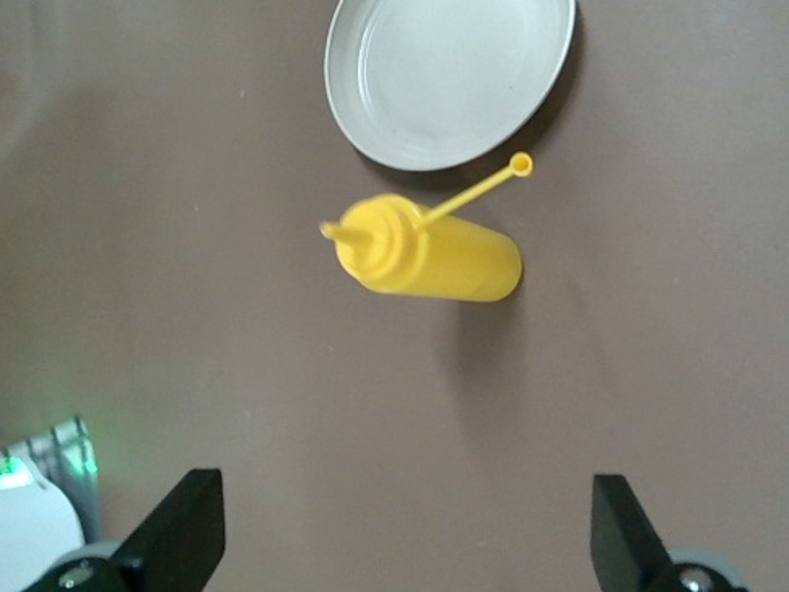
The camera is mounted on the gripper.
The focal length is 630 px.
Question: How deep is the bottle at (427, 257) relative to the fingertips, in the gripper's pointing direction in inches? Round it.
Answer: About 5 inches.

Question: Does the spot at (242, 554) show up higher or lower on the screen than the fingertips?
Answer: The spot at (242, 554) is lower in the picture.

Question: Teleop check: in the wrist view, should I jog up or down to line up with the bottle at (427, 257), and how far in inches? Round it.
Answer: Approximately 2 inches up.

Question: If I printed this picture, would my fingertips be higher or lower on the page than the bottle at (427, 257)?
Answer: The fingertips are lower in the picture.

